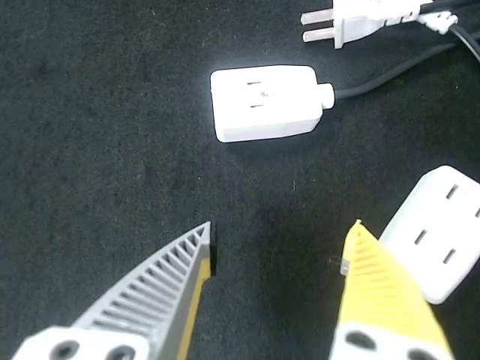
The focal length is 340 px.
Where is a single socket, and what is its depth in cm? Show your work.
Pixel: (262, 103)
Edge pixels: (212, 107), (333, 96)
Span in pixels = √((333 - 212)² + (107 - 96)²) = 121 px
Actual span ≈ 5.6 cm
Distance = focal length × actual span / span in pixels = 340 × 5.6 / 121 = 15.7 cm
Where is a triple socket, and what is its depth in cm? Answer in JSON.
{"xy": [439, 233], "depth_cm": 13.0}
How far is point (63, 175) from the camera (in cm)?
18.3
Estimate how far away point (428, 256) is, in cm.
12.9
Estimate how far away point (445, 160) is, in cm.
15.6
